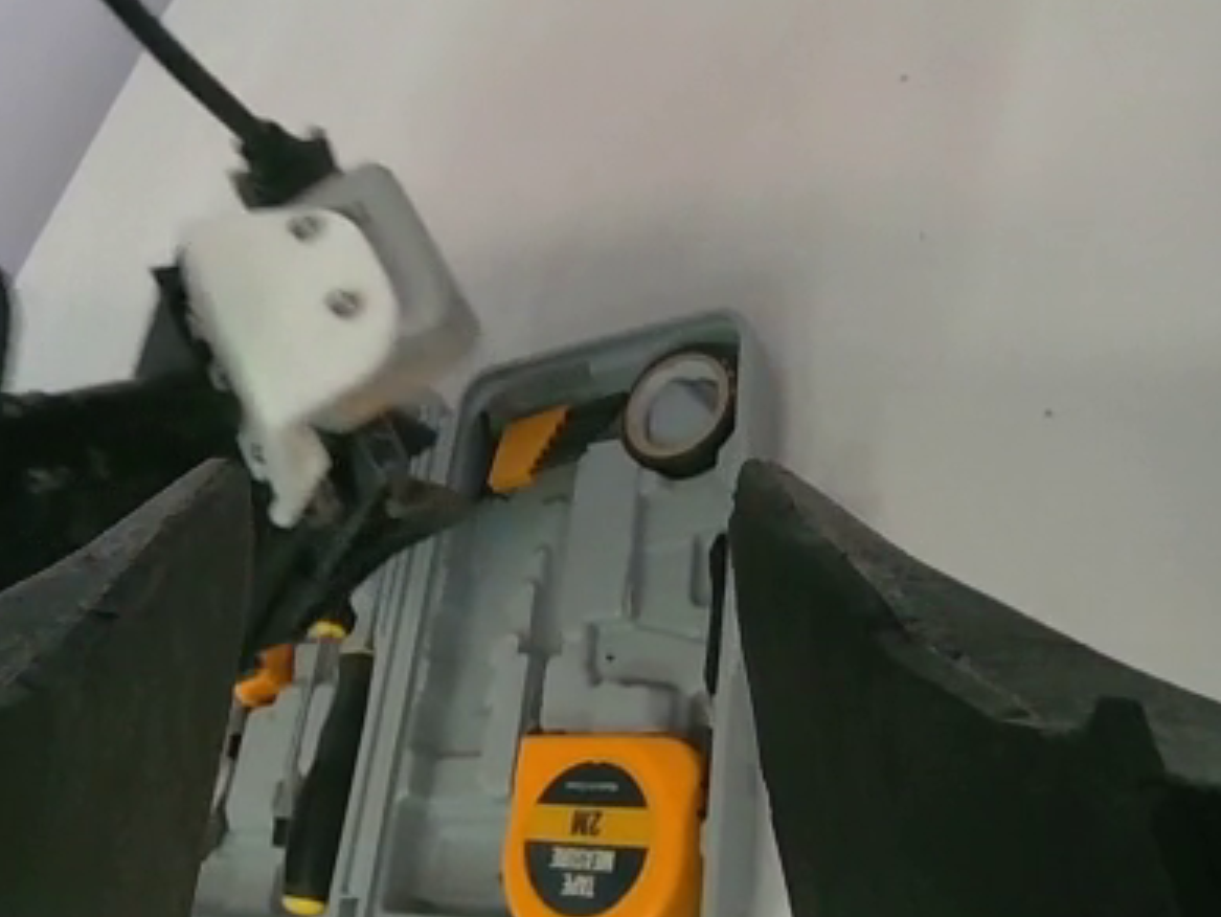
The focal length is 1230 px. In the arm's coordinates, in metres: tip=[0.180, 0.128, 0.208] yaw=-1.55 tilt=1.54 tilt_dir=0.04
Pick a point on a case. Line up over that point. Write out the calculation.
Case: pixel (572, 610)
Going straight down, the gripper lands at: (1031, 835)
Offset right in the image: about -0.113 m
Offset up in the image: about 0.082 m
Image right, in the arm's axes = (cos(yaw), sin(yaw)) = (cos(-1.55), sin(-1.55)) = (0.021, -1.000)
Image up, in the arm's axes = (-sin(yaw), cos(yaw)) = (1.000, 0.021)
Move = offset right * image right + offset up * image up = -0.113 * (0.021, -1.000) + 0.082 * (1.000, 0.021) = (0.080, 0.115) m
Goal = tip + move = (0.180, 0.128) + (0.080, 0.115) = (0.260, 0.243) m
Length of the move = sqrt(0.080^2 + 0.115^2) = 0.140 m
Already lined up (within 0.02 m)? 0.140 >= 0.02, so no
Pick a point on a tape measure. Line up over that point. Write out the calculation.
Tape measure: pixel (601, 868)
Going straight down, the gripper lands at: (1031, 835)
Offset right in the image: about -0.102 m
Offset up in the image: about 0.003 m
Image right, in the arm's axes = (cos(yaw), sin(yaw)) = (cos(-1.55), sin(-1.55)) = (0.021, -1.000)
Image up, in the arm's axes = (-sin(yaw), cos(yaw)) = (1.000, 0.021)
Move = offset right * image right + offset up * image up = -0.102 * (0.021, -1.000) + 0.003 * (1.000, 0.021) = (0.001, 0.102) m
Goal = tip + move = (0.180, 0.128) + (0.001, 0.102) = (0.181, 0.230) m
Length of the move = sqrt(0.001^2 + 0.102^2) = 0.102 m
Already lined up (within 0.02 m)? 0.102 >= 0.02, so no
